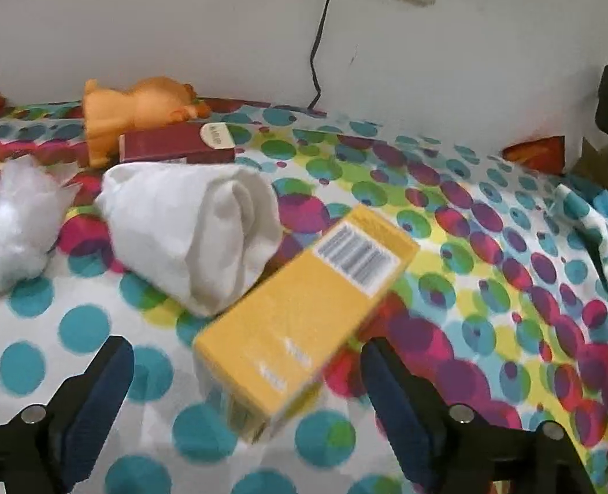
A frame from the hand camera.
What's the z-distance of the point at (440, 116) from the camera? Answer: 11.4 inches.
If I'm looking through this camera, how far away is the point at (352, 307)? Answer: 4.2 inches.
Please determine how far apart the point at (128, 104) and the point at (168, 136) are. Answer: 1.4 inches.
is the point at (272, 138) further away than 20 inches from cam
Write 1 for yes and 0 for no. Answer: 0
the point at (323, 63) vs the point at (168, 136), which is further away Answer: The point at (323, 63).
I want to know how far the point at (272, 138) is from the point at (352, 307). Answer: 6.8 inches.
